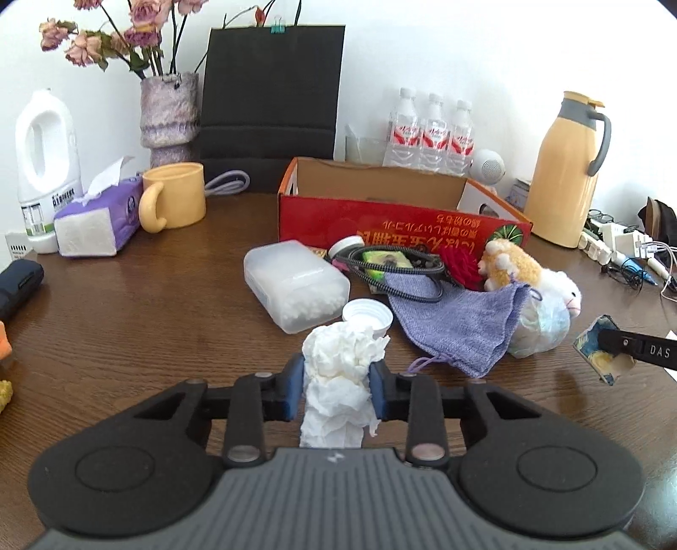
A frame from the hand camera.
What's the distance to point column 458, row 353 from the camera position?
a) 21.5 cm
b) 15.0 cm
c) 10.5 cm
a)
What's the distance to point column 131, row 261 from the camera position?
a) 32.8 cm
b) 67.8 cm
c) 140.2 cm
a)
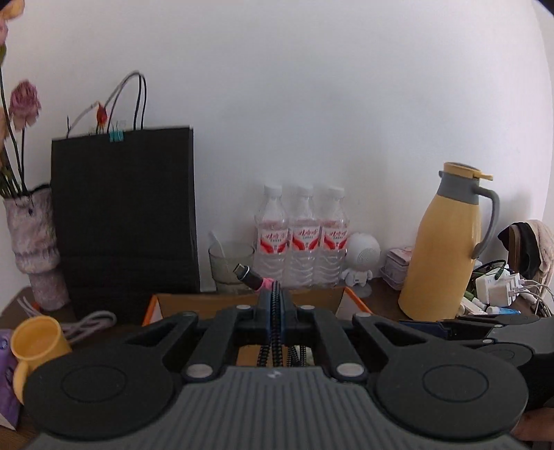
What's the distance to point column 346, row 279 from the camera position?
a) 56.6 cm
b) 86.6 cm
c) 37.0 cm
a)
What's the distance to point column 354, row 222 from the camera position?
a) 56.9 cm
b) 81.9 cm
a)
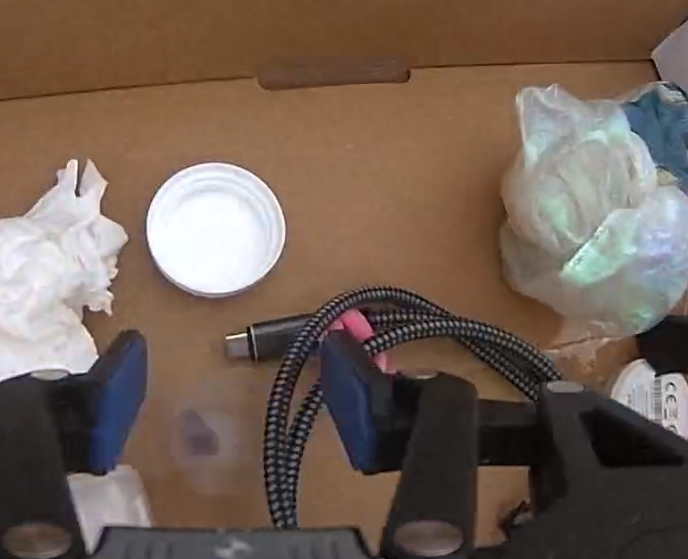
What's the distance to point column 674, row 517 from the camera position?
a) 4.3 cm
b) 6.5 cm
b)
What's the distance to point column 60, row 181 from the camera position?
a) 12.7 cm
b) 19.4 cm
b)
